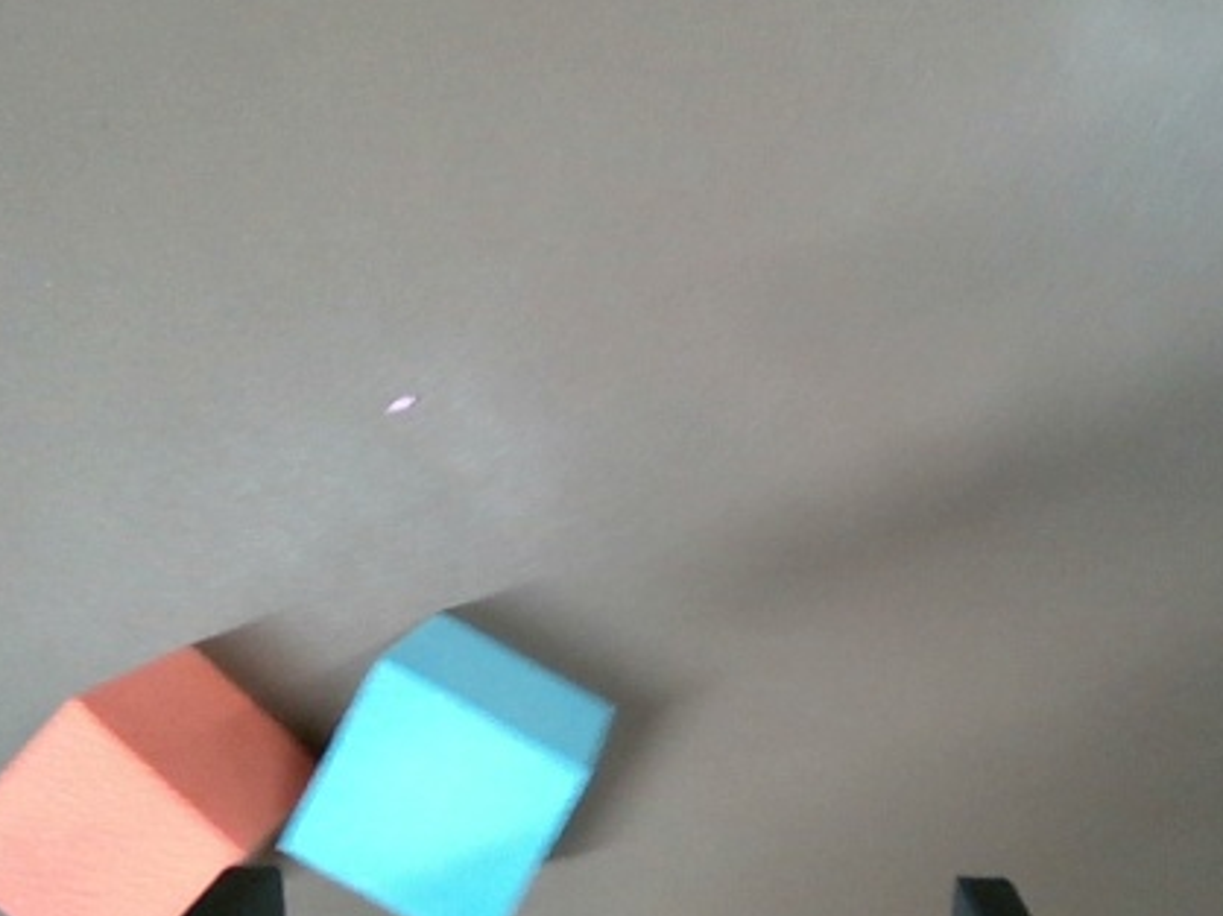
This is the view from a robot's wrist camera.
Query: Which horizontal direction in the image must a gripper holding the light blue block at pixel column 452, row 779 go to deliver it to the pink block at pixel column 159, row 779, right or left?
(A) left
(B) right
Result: (A)
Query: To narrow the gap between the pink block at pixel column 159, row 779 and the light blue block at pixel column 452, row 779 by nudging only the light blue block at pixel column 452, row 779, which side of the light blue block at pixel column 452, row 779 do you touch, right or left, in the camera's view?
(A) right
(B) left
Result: (A)
